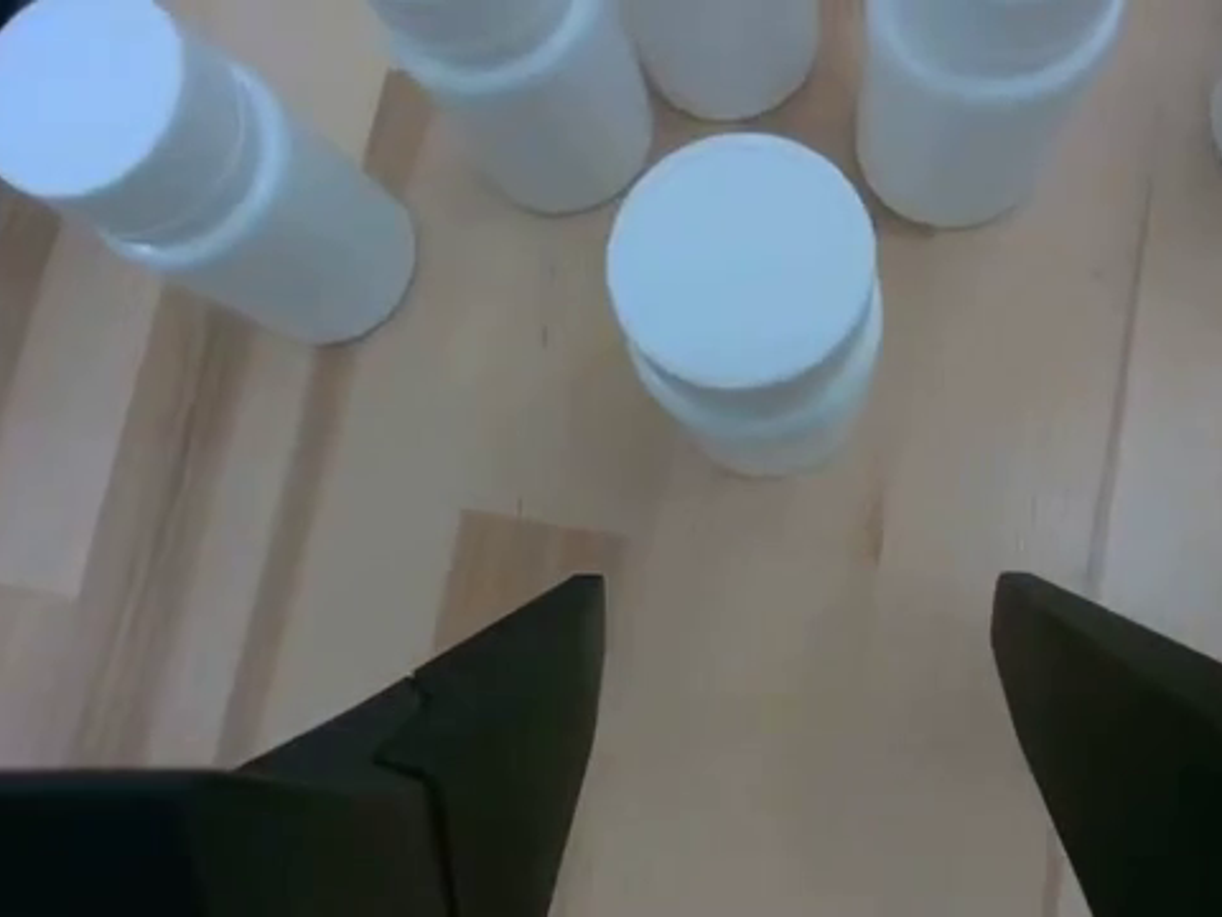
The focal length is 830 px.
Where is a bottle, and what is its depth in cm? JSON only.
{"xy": [136, 128], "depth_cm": 12.3}
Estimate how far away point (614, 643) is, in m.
0.174
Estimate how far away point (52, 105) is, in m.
0.124
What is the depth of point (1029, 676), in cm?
9.5
